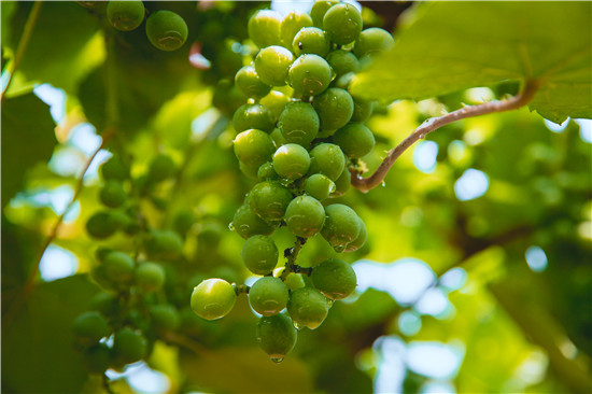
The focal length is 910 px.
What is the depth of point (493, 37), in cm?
26.7
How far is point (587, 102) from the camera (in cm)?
29.4
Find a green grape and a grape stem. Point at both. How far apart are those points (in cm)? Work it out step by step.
Green grape: at (277, 336), depth: about 27.0 cm
Grape stem: at (438, 124), depth: about 29.1 cm
Difference across the image: about 8.2 cm
Depth difference = 29.1 - 27.0 = 2.1 cm
Straight-line distance = sqrt(difference across the image^2 + depth difference^2) = sqrt(8.2^2 + 2.1^2) = 8.5 cm
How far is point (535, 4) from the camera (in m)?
0.255
